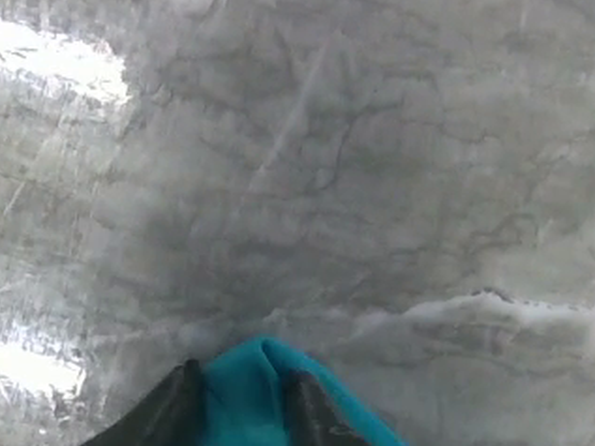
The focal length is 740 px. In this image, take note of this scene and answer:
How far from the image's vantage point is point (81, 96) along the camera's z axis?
0.451 feet

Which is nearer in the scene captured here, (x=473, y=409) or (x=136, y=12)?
(x=136, y=12)

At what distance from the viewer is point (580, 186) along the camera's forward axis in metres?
0.153

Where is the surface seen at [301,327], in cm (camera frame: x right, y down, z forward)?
(0.1, 2.2, 15.1)

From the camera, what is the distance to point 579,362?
160 millimetres

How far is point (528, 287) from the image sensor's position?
0.155 meters

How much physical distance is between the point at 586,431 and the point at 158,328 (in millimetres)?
98

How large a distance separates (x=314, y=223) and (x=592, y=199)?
58mm

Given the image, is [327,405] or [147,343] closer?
[327,405]

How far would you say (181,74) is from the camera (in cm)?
13.9

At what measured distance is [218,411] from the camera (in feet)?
0.488

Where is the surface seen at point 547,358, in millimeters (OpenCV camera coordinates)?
(54, 30, 159)

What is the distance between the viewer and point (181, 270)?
14.5 centimetres

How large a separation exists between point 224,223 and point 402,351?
0.152ft

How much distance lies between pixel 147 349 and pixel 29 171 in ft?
0.137

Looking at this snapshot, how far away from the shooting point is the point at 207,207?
0.144m

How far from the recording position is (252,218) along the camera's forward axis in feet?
0.477

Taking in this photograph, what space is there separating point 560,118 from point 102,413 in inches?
4.34

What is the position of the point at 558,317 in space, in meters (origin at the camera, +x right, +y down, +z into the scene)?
(0.056, 0.020, 0.157)

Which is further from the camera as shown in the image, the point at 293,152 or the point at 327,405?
the point at 293,152

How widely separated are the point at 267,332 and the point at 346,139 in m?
0.042
